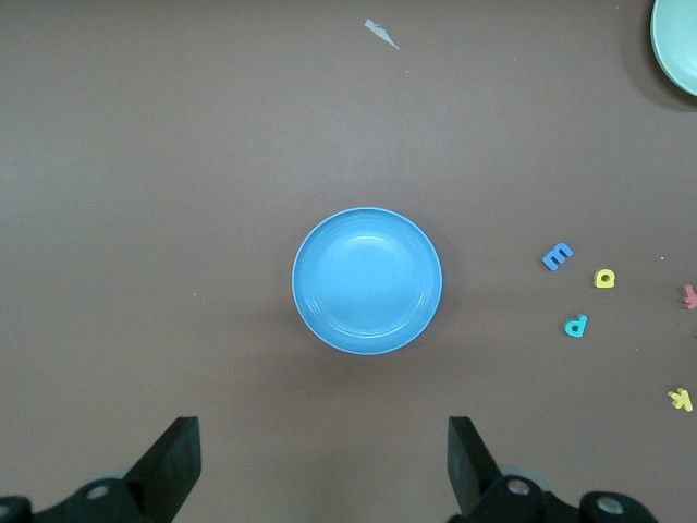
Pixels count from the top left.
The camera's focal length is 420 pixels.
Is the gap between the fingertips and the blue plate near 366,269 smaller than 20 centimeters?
no
